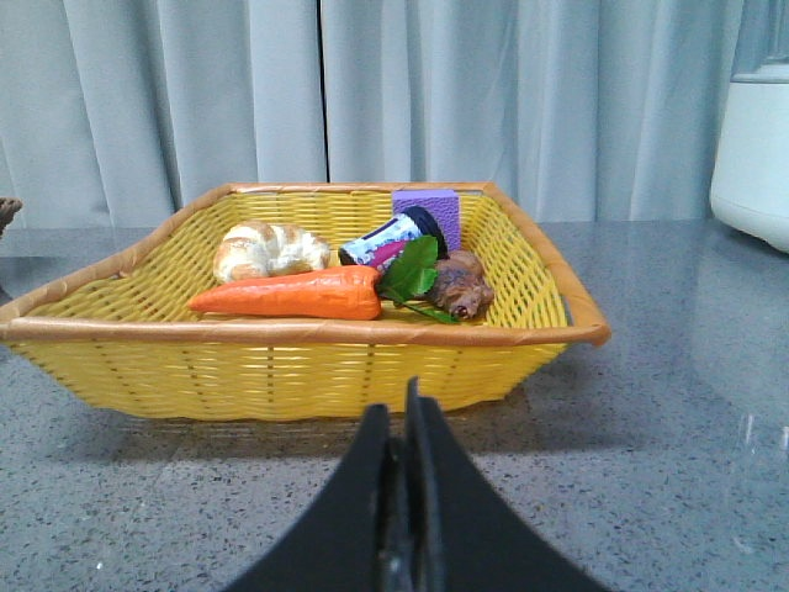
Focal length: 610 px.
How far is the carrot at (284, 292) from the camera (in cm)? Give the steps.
Real size ≈ 12.6 cm
Edge pixels: (205, 292), (375, 292)
Size in the image = 375 - 205 = 170 px
Distance from the camera = focal length * real size / size in the image = 610 * 12.6 / 170 = 45.2 cm
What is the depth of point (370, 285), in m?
0.434
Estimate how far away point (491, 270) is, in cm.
48.6
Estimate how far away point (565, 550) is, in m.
0.240
